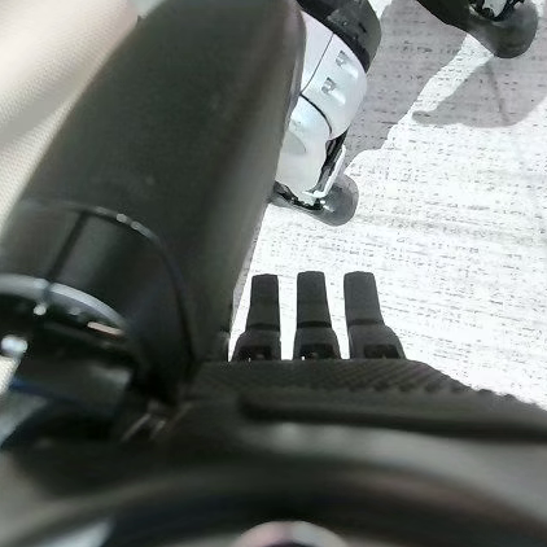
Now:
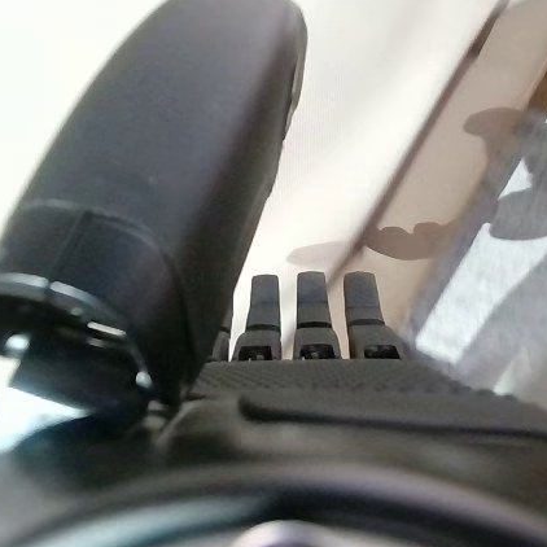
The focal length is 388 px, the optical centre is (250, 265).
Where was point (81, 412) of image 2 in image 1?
moved
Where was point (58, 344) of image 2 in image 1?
on the gripper
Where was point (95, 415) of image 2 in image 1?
on the gripper
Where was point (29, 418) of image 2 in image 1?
moved
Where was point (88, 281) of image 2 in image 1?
on the gripper
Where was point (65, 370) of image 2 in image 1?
on the gripper
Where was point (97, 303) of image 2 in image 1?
on the gripper
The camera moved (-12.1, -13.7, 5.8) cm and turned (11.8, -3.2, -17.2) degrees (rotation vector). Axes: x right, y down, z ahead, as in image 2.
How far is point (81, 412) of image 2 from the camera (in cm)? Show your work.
In image 1: it moved, so can't triangulate
Depth: about 5.4 cm
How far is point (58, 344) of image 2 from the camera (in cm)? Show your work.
In image 1: it moves with the camera, so can't triangulate
Depth: about 5.8 cm
